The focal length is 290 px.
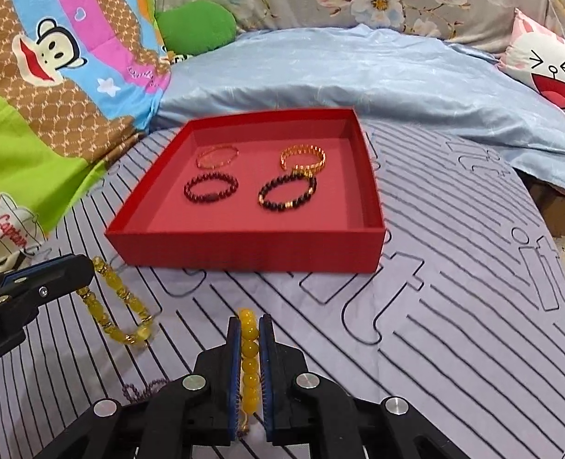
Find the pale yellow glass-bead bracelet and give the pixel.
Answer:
(118, 310)

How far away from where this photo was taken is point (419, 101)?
456 millimetres

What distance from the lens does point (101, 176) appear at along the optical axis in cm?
45.3

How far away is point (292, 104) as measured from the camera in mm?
521

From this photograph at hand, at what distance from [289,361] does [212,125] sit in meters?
0.385

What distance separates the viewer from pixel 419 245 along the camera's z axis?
0.807 ft

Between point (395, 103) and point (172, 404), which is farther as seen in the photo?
point (395, 103)

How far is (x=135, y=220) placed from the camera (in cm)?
27.7

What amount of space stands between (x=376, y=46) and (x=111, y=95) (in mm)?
818

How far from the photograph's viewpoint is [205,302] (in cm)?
22.8

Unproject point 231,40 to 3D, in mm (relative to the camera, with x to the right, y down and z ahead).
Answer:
(-188, -807, 1014)

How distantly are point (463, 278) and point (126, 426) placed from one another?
0.258m

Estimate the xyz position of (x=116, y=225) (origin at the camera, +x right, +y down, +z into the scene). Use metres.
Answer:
(-0.160, -0.007, 0.246)

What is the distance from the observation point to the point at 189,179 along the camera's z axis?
36.2cm

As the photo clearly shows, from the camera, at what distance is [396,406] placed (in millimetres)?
60

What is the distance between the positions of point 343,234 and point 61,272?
0.177 metres

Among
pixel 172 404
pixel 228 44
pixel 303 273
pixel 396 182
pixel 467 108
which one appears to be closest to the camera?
pixel 172 404

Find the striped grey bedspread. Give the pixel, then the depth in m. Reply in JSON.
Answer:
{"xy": [458, 315], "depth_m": 0.192}

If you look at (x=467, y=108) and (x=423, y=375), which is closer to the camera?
(x=423, y=375)
